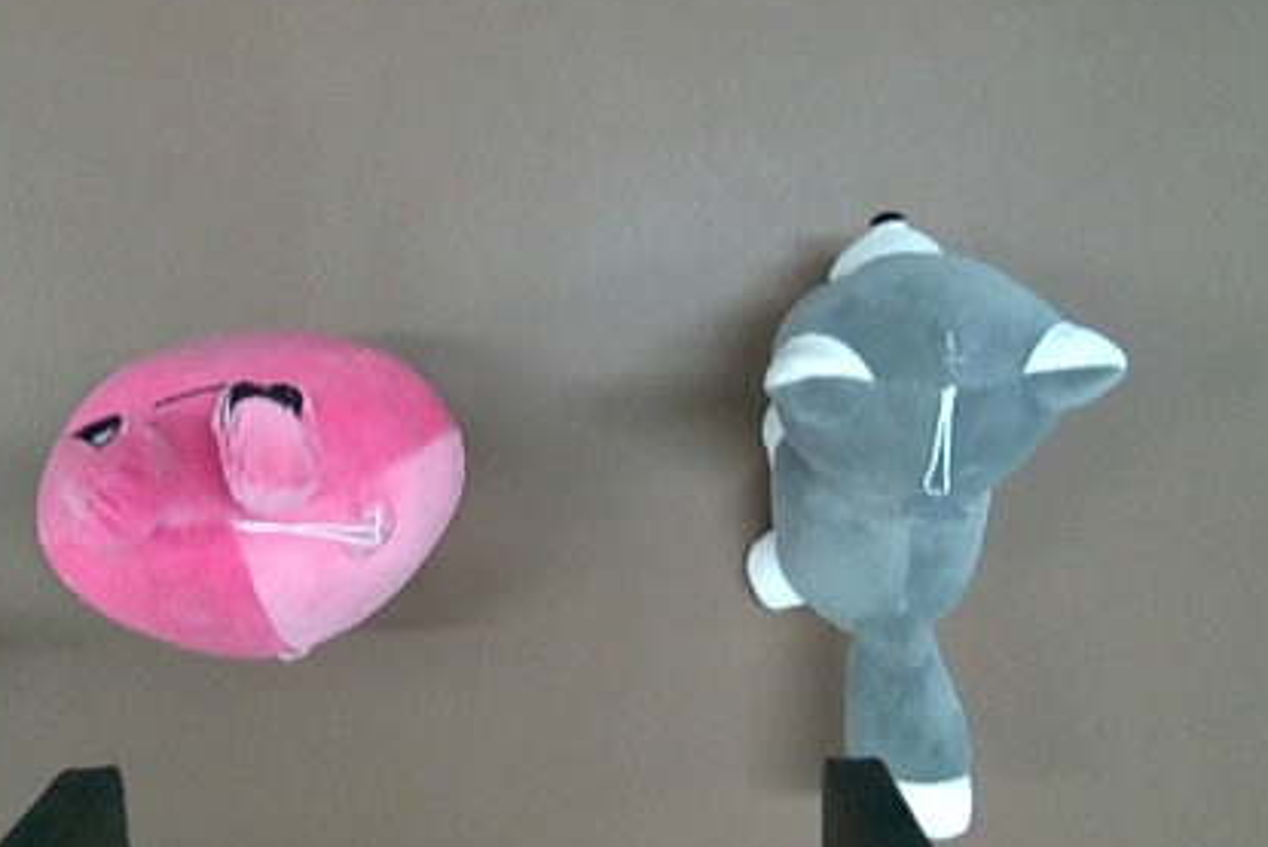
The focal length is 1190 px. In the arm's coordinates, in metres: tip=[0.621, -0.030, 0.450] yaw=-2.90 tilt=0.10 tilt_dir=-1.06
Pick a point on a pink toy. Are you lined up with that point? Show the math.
Pink toy: at (245, 487)
Going straight down, the gripper lands at: (550, 453)
Gap right in the image ≈ -0.106 m
Gap up in the image ≈ 0.009 m (measured in the arm's xy plane; from this camera angle, the point appears below the landing spot)
Image right, in the arm's axes = (cos(yaw), sin(yaw)) = (cos(-2.90), sin(-2.90)) = (-0.971, -0.239)
Image up, in the arm's axes = (-sin(yaw), cos(yaw)) = (0.239, -0.971)
Move = gap right × image right + gap up × image up = -0.106 × (-0.971, -0.239) + 0.009 × (0.239, -0.971) = (0.105, 0.017) m
Goal = tip + move = (0.621, -0.030) + (0.105, 0.017) = (0.726, -0.013) m
Distance to move = √(0.105² + 0.017²) = 0.106 m
Lined up (within 0.02 m)? 0.106 ≥ 0.02, so no
